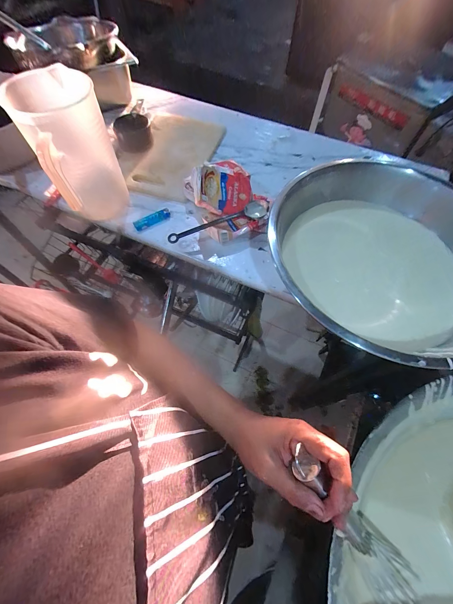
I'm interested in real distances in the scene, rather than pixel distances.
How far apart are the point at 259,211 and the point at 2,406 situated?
0.465 metres

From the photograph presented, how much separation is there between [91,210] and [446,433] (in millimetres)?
757

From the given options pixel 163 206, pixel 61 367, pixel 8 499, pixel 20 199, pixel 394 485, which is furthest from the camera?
pixel 20 199

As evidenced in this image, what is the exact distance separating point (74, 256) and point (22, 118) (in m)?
0.439

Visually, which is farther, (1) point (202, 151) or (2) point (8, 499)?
(1) point (202, 151)

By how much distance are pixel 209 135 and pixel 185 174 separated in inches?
7.05

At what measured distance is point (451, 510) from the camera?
336 mm

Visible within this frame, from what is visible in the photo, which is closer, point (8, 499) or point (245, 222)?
point (8, 499)

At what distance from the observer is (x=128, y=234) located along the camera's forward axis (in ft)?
1.707

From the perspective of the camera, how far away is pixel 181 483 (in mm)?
193

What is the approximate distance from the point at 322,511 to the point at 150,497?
0.144 metres

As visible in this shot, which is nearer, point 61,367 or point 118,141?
point 61,367

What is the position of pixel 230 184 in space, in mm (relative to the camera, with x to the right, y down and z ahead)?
(8, -221, 481)

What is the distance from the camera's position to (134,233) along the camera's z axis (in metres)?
0.516

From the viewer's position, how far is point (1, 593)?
0.111m

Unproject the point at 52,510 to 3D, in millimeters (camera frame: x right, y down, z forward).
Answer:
(-101, 121, 142)

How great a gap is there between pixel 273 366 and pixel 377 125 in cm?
129.9

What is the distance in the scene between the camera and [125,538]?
15.2cm

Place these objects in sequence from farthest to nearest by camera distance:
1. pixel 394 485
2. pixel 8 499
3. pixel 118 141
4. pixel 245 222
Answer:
pixel 118 141 → pixel 245 222 → pixel 394 485 → pixel 8 499

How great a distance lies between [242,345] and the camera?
1306mm

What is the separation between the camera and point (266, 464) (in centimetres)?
22.2

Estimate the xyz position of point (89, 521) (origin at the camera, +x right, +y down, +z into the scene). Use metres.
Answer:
(-0.080, 0.128, 0.142)

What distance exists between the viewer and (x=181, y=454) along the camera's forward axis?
0.683 feet
